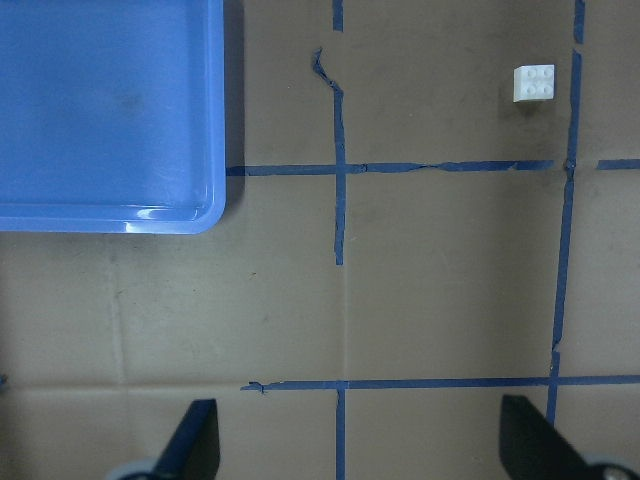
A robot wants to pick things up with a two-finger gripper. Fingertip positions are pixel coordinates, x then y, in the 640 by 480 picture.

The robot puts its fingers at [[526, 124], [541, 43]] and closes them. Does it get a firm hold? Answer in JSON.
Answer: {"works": true}

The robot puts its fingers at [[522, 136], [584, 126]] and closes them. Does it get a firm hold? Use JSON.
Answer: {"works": false, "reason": "misses"}

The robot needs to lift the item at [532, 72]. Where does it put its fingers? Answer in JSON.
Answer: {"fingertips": [[503, 85], [557, 83]]}

